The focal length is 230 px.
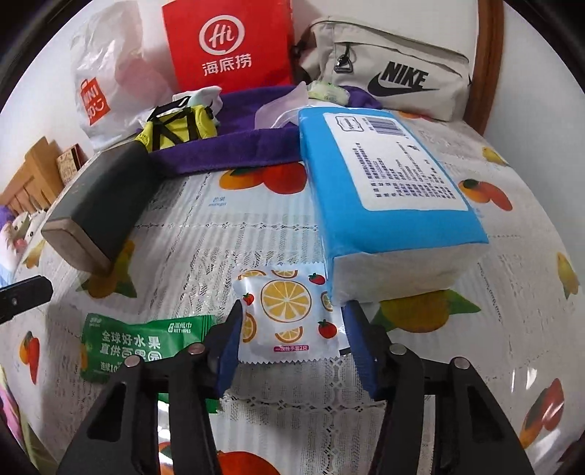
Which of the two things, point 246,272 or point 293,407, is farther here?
point 246,272

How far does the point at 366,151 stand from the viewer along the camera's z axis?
11.9 cm

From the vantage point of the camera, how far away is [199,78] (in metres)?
0.310

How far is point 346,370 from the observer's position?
0.102 m

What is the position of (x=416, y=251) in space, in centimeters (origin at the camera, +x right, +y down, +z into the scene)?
(4.8, 0.1, 8.2)

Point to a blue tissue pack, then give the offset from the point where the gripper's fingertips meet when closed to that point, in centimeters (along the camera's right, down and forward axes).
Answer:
(387, 190), offset (4.2, -6.4, -3.1)

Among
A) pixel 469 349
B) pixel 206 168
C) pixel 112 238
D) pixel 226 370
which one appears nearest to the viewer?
pixel 226 370

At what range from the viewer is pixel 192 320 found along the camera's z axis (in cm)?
11.1

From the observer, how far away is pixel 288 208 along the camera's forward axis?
0.176m

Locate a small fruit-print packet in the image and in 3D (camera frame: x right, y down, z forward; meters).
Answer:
(289, 318), at (-0.004, 0.038, 0.117)

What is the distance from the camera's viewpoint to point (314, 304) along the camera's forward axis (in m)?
0.125

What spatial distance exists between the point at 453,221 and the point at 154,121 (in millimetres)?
314

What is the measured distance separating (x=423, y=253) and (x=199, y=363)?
0.321ft

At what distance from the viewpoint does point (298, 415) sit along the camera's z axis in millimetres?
90

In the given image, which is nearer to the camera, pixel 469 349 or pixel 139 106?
pixel 469 349

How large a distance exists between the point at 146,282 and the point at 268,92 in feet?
1.130

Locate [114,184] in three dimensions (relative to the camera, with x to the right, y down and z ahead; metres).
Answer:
(-0.157, -0.055, 0.141)

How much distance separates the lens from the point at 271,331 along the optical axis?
11.2cm

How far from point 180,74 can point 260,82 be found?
16.9cm
